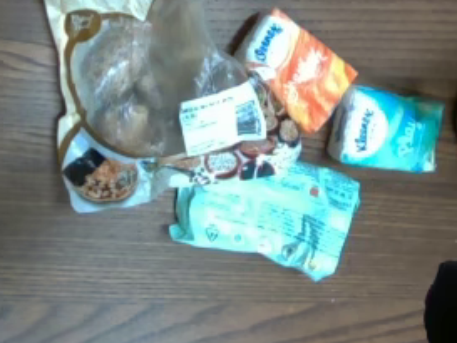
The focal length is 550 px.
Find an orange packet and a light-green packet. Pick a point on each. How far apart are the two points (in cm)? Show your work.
Orange packet: pixel (288, 57), depth ≈ 34.7 cm
Light-green packet: pixel (277, 216), depth ≈ 34.5 cm
Offset across the image ≈ 10.1 cm
Depth offset = 34.7 - 34.5 = 0.2 cm
Distance = sqrt(offset across the image^2 + depth offset^2) = sqrt(10.1^2 + 0.2^2) = 10.1 cm
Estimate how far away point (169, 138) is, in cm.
31.4
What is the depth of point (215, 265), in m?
0.365
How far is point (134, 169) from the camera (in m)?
0.324
